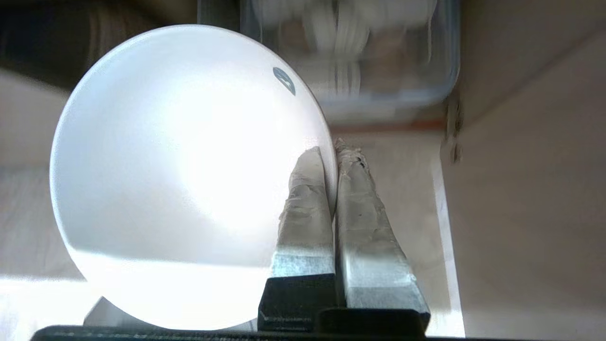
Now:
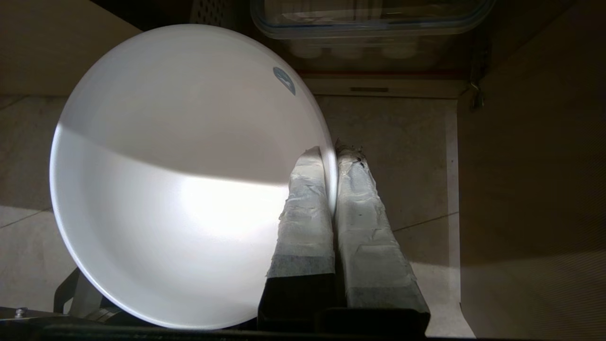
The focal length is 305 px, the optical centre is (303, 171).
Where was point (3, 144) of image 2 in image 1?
[1, 214]
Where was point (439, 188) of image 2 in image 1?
[432, 232]
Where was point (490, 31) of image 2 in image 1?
[459, 94]
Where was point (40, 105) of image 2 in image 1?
[40, 174]
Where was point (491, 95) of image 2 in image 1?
[467, 151]
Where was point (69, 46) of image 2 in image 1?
hidden
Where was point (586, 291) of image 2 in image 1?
out of view
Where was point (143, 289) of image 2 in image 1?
out of view
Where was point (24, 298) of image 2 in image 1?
out of view
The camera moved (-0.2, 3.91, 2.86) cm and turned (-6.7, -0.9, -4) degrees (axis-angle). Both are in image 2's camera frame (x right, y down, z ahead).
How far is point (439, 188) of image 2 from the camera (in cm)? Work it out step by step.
Same point in image 1: (432, 232)
Lens distortion: small
Corrected for the turn = (432, 232) rotated by (6.7, 0.9, 4) degrees = (432, 205)
Disparity in y = 205 - 188 = 17 px
Pixels from centre = 205 - 171 = 34 px
Depth = (focal length * move down - pixels from centre * move ahead) / disparity = (305 * 3.91 - 34 * 2.86) / 17 = (1192.55 - 97.24) / 17 = 1095.31 / 17 = 64.4 cm
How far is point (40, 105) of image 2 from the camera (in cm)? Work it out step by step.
Same point in image 1: (40, 174)
Lens distortion: small
Corrected for the turn = (40, 174) rotated by (6.7, 0.9, 4) degrees = (48, 120)
Disparity in y = 120 - 105 = 15 px
Pixels from centre = 120 - 171 = -51 px
Depth = (focal length * move down - pixels from centre * move ahead) / disparity = (305 * 3.91 - (-51) * 2.86) / 15 = (1192.55 - (-145.86)) / 15 = 1338.41 / 15 = 89.2 cm
